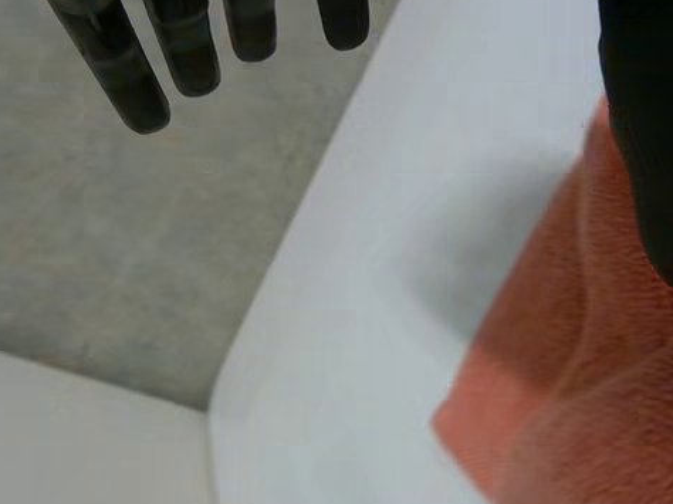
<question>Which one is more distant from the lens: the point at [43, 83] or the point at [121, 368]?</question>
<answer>point at [121, 368]</answer>
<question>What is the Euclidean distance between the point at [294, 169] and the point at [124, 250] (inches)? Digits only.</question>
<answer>8</answer>
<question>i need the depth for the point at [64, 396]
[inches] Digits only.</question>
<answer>21</answer>
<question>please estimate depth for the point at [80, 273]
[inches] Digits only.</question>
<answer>23</answer>
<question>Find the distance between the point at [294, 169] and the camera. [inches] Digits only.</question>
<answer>24</answer>
